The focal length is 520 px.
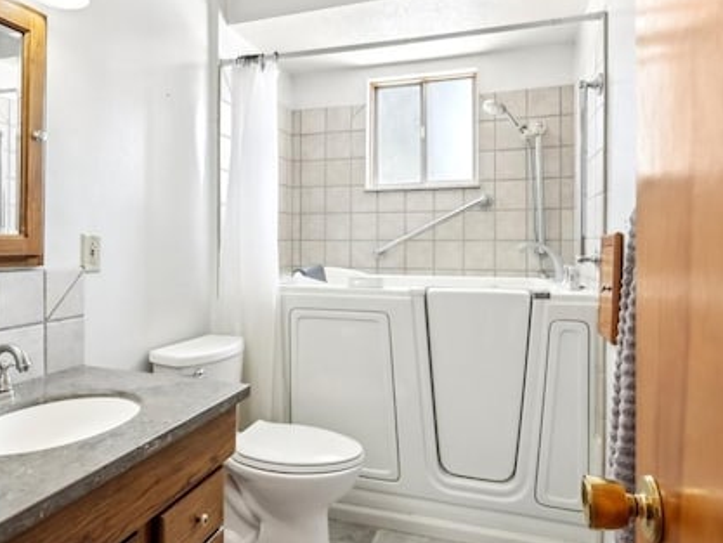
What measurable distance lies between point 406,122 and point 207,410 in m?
2.69

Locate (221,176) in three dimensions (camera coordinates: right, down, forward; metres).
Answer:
(-0.64, -0.43, 2.29)

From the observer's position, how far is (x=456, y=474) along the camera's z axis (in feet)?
7.03

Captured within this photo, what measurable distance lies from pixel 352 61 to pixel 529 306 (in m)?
2.00

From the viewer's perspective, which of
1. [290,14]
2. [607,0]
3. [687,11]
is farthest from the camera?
[290,14]

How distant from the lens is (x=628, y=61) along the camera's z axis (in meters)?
1.54

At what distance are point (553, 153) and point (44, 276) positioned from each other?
2706 millimetres

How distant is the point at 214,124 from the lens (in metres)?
2.23

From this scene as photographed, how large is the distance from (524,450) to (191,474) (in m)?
1.39

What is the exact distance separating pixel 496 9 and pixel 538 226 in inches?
48.2

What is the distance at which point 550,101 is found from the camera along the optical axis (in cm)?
309

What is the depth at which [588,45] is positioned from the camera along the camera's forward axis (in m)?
2.36

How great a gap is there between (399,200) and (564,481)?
1882mm

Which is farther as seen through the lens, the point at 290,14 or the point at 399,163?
the point at 399,163

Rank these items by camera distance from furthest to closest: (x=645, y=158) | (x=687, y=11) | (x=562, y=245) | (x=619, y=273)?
1. (x=562, y=245)
2. (x=619, y=273)
3. (x=645, y=158)
4. (x=687, y=11)

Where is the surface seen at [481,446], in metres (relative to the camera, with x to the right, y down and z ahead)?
(0.46, 0.68, 2.12)

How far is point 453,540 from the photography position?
2.12 m

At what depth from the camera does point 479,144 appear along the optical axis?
3229mm

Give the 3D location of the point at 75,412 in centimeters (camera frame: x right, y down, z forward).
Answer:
(-71, 34, 124)

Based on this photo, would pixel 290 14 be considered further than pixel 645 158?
Yes

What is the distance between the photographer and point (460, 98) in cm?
332

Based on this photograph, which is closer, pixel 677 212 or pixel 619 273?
pixel 677 212

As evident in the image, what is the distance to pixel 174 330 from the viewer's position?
1981 millimetres
